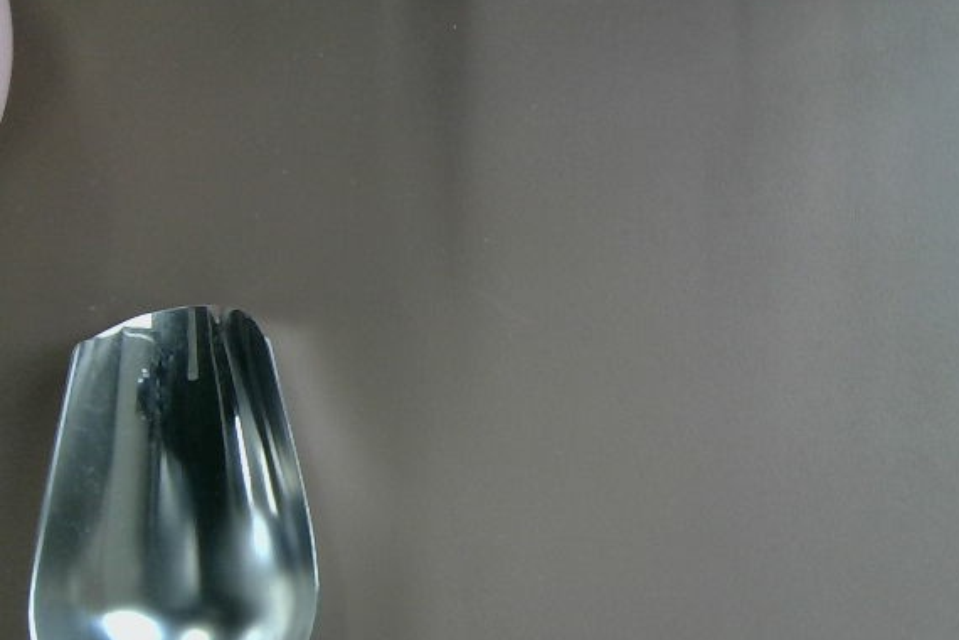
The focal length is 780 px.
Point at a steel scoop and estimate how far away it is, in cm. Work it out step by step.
Location: (174, 586)
Edge pixels: (41, 520), (308, 520)
Apparent size = 308 - 41 = 267 px
Actual size ~ 9.0 cm
Depth = focal length * actual size / apparent size = 780 * 9.0 / 267 = 26.3 cm
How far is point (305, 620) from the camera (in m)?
0.267
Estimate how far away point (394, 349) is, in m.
0.293
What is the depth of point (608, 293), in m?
0.293
